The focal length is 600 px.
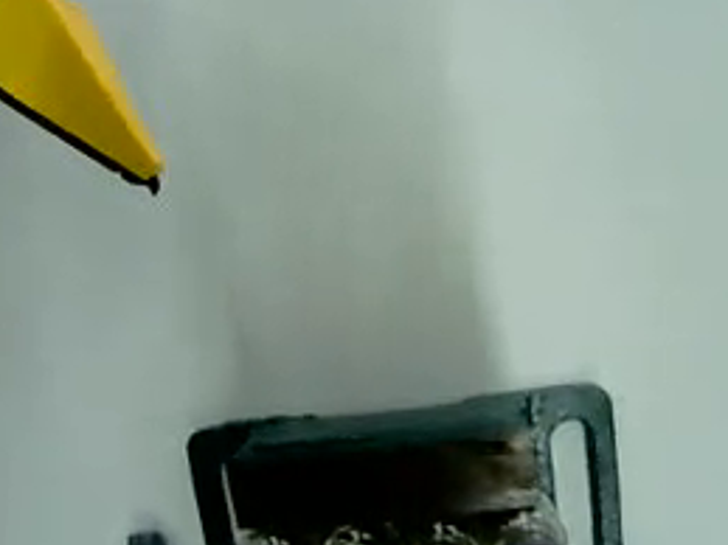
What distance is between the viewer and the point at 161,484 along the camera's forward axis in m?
0.194

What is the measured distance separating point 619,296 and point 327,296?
0.093 metres

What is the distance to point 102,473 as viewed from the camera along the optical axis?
198mm

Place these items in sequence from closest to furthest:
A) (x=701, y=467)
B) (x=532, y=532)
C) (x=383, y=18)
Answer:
(x=532, y=532), (x=701, y=467), (x=383, y=18)

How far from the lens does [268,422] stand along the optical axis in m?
0.187

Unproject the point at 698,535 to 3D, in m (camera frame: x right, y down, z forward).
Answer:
(0.113, 0.090, 0.167)

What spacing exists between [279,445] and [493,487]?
0.056 metres

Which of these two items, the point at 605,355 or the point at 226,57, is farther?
the point at 226,57

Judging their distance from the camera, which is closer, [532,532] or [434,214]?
[532,532]

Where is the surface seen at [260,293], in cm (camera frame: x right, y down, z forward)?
(-3.4, 0.7, 19.3)

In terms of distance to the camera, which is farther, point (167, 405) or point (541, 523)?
point (167, 405)

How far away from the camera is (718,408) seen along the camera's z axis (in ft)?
0.556

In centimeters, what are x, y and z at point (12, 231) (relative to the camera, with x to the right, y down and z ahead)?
(-14.1, -1.7, 21.0)

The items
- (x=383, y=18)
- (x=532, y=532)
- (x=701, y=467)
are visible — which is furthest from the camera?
(x=383, y=18)

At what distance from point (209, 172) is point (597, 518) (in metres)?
0.172

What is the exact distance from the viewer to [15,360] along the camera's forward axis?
0.206 metres

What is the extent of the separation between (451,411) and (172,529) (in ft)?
0.362

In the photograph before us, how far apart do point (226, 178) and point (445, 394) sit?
102 millimetres

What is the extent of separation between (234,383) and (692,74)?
0.621ft

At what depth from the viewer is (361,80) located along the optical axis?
193 mm

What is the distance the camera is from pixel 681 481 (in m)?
0.169

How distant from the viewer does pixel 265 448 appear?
15.1 centimetres

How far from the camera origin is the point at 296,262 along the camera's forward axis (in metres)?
0.192
